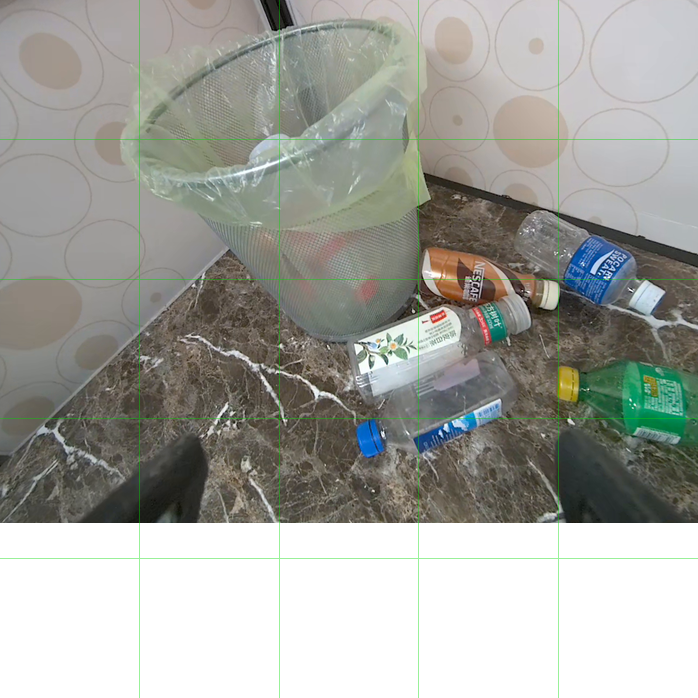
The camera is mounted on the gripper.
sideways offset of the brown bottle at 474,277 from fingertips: 116 mm right.
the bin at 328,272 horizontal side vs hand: Left.
